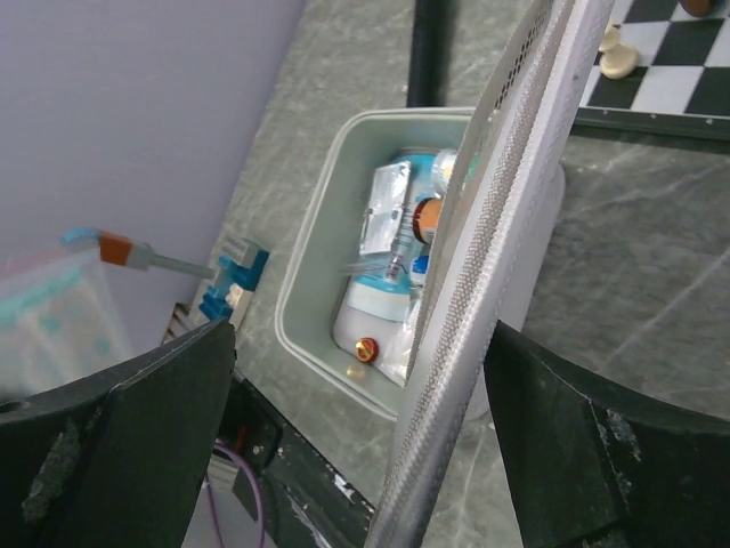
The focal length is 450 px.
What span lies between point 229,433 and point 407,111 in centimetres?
46.7

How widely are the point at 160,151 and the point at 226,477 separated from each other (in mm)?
512

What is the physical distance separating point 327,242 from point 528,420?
0.405 metres

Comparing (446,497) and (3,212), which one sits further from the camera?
(3,212)

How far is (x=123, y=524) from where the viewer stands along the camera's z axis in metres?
0.085

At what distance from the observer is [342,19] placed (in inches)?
26.64

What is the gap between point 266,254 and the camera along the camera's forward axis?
0.662m

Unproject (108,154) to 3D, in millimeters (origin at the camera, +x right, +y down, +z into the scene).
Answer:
(-405, -179, 678)

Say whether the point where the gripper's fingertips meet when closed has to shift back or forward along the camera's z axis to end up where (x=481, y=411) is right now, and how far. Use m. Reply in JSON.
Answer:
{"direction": "forward", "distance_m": 0.227}

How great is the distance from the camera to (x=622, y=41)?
35.3 centimetres

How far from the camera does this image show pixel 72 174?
0.656 m

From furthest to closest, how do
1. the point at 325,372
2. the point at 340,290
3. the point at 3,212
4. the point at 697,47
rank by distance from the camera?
the point at 3,212
the point at 340,290
the point at 325,372
the point at 697,47

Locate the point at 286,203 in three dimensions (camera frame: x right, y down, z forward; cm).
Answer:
(-12.9, -10.0, 66.3)

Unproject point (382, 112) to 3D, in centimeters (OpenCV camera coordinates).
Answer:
(0.9, -15.6, 43.9)

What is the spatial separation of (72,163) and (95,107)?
8.9 cm

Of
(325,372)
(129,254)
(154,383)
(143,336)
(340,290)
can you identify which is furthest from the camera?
(143,336)

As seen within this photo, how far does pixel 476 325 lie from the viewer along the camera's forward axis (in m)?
0.101

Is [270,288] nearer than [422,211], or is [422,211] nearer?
[422,211]

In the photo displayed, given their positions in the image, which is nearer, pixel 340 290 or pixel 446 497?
pixel 446 497

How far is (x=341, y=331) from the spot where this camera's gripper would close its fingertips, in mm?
378

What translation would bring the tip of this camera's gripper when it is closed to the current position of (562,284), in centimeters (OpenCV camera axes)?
(15.9, -0.8, 21.4)

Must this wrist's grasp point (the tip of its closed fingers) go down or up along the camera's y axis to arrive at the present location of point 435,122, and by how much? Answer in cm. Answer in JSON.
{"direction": "up", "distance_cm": 14.9}

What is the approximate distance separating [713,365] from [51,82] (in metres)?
0.804

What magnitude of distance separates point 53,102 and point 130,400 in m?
0.713

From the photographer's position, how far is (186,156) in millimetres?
754

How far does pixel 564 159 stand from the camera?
0.386 metres

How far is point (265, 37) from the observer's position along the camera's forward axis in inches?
30.67
